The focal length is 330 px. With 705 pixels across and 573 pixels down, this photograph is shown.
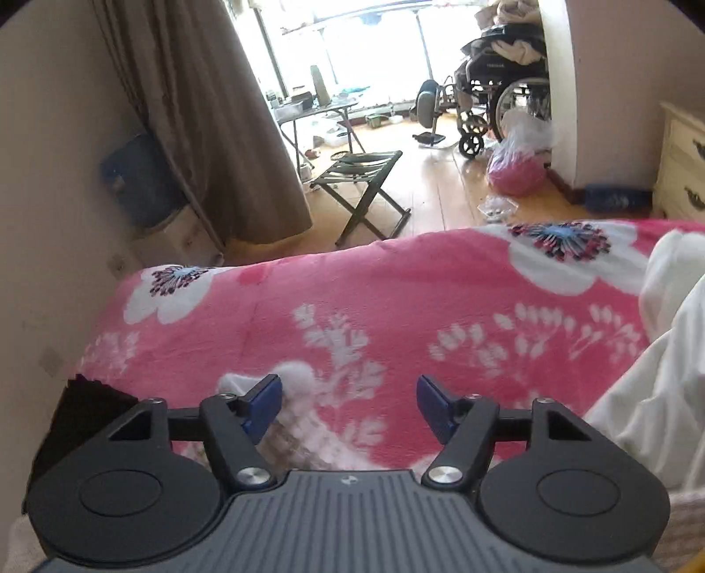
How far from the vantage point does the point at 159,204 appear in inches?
42.71

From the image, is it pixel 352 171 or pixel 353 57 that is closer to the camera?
pixel 352 171

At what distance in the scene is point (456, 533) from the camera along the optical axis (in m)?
0.044

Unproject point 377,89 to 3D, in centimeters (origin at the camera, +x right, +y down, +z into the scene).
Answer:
(18.6, -164.6, 212.5)

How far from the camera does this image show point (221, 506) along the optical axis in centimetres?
4.9

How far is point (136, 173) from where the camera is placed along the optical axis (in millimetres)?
967

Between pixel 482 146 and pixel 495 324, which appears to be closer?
pixel 495 324

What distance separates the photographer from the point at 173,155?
1.040m

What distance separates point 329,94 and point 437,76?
3.850 feet

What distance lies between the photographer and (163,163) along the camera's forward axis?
1.042m

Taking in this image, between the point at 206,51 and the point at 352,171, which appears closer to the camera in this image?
the point at 206,51

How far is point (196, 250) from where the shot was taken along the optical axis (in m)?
1.249

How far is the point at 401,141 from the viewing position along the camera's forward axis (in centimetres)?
196.4

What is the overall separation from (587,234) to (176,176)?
4.278 feet

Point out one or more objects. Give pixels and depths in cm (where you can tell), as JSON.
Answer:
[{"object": "folding stool", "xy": [366, 190]}, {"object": "coat", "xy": [300, 423]}, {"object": "wheelchair", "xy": [498, 97], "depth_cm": 120.5}, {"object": "white garment", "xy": [661, 375]}, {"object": "pink floral blanket", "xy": [397, 318], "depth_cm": 30.1}]

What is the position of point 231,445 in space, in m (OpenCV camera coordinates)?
(-0.028, 0.032, 0.066)

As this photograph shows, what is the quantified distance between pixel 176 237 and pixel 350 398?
3.852 feet

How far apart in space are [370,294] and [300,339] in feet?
0.274
